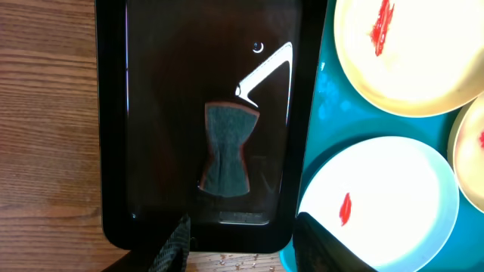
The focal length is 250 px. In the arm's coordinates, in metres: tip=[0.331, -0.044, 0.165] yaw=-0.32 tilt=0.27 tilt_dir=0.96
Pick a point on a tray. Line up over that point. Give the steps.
Tray: pixel (346, 122)
Spot straight below the gripper: (229, 142)
Gap right in the image: about 0.128 m
Gap up in the image: about 0.017 m
Image right, in the arm's axes = (cos(yaw), sin(yaw)) = (cos(-0.32), sin(-0.32)) = (0.949, -0.315)
Image up, in the arm's axes = (-sin(yaw), cos(yaw)) = (0.315, 0.949)
Move = gap right * image right + gap up * image up = 0.128 * (0.949, -0.315) + 0.017 * (0.315, 0.949) = (0.127, -0.024) m
New position = tip + move = (0.331, -0.044) + (0.127, -0.024) = (0.458, -0.068) m
Distance to move = sqrt(0.127^2 + (-0.024)^2) = 0.129 m
Already lined up (within 0.02 m)? 0.129 >= 0.02, so no
